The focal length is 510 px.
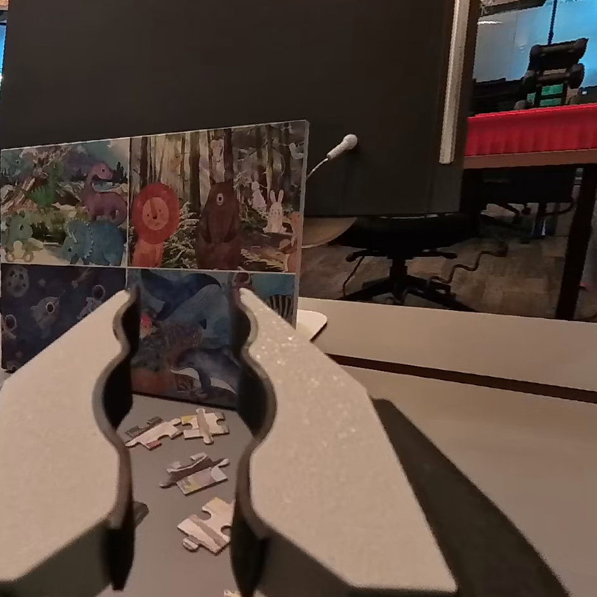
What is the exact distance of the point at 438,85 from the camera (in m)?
0.41

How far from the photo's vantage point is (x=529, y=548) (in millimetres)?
74

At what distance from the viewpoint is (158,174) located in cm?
41.8

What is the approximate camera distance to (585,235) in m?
1.90

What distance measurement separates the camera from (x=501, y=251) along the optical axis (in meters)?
3.65

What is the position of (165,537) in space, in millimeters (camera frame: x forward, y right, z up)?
(272, -78, -137)

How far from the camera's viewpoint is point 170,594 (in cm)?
23.6

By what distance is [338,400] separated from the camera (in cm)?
9.5

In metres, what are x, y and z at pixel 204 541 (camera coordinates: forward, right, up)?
(0.270, -0.055, -0.137)

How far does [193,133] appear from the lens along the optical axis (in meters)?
0.41

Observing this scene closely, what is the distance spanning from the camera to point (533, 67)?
2046 mm
